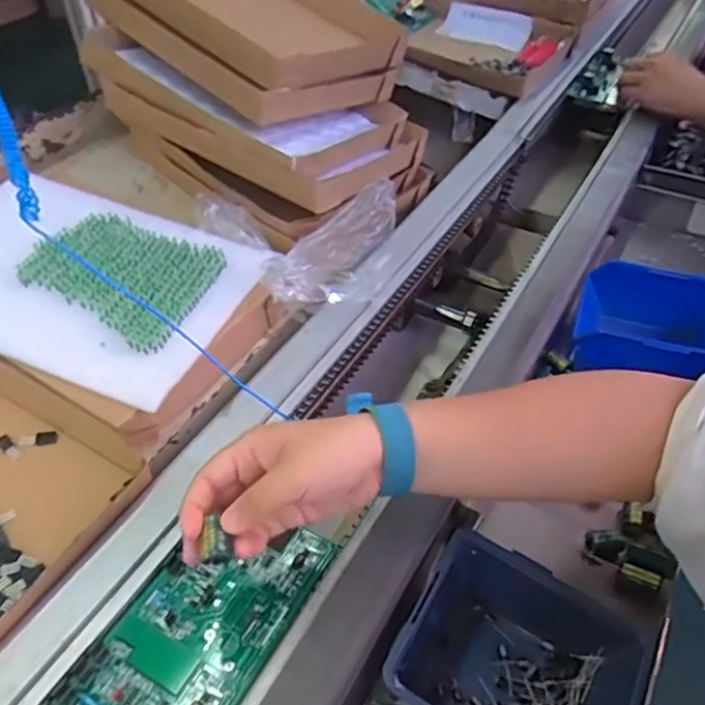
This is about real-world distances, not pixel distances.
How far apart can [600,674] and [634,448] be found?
0.15 m

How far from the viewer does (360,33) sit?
0.84 meters

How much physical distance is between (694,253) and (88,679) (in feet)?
2.58

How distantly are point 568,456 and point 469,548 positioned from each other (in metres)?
0.10

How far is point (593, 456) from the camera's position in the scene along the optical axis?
15.35 inches

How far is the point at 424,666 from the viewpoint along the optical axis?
0.43 m

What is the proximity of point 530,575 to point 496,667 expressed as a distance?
0.225 ft

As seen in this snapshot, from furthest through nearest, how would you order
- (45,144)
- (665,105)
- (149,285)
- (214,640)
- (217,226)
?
(665,105)
(45,144)
(217,226)
(149,285)
(214,640)

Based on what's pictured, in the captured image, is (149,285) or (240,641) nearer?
(240,641)

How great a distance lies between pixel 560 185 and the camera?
1.05 meters

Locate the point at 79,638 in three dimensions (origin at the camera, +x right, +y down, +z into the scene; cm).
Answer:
(-17.2, 18.0, 38.8)

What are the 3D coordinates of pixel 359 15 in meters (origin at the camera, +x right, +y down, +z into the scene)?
(0.008, -0.426, 0.840)

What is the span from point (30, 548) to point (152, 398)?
13.8 cm

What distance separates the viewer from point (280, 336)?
632 mm

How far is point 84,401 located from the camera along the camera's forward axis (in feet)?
1.65

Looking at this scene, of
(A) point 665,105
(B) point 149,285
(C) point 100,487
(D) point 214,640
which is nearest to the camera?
(D) point 214,640

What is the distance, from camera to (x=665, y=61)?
890 mm

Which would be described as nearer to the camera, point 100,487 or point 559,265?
point 100,487

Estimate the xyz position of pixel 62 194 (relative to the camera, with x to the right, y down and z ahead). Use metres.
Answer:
(-0.300, -0.162, 0.662)

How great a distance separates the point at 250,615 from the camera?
0.41 metres

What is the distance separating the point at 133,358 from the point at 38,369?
0.08 metres

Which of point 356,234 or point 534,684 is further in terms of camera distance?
point 356,234

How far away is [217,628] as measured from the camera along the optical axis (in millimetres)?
399
